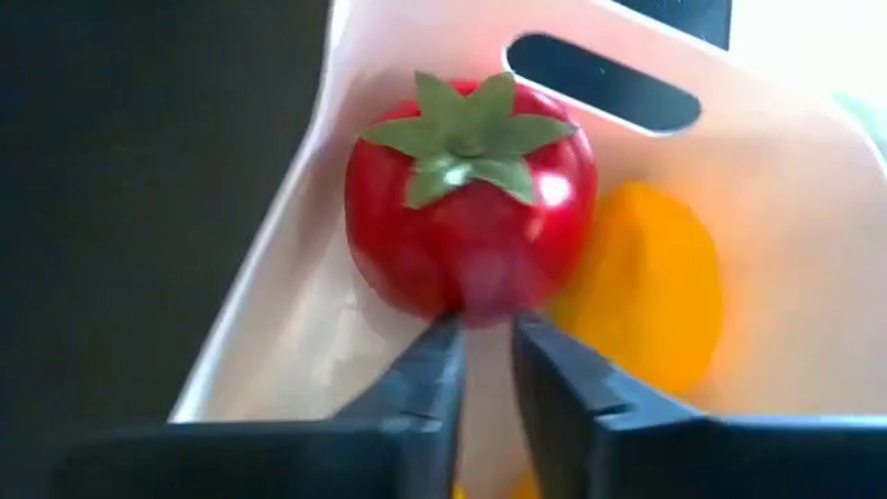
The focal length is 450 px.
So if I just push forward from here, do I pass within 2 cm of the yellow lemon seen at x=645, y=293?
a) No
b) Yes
a)
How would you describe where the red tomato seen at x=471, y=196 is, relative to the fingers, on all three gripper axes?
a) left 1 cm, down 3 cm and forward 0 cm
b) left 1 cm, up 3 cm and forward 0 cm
b)
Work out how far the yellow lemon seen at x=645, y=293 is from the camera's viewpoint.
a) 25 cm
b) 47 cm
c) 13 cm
c)
